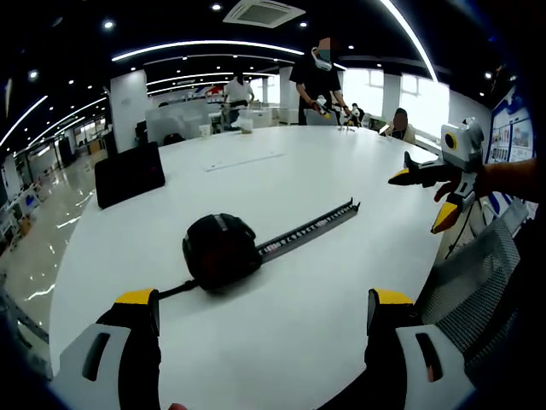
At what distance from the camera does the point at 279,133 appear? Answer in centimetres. about 105.3 cm
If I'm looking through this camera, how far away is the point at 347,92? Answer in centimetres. about 491.9 cm
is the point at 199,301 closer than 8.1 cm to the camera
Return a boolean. false
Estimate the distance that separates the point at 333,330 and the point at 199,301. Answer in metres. about 0.166 m
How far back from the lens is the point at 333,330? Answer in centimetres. about 16.1 cm
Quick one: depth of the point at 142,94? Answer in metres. about 3.137 m
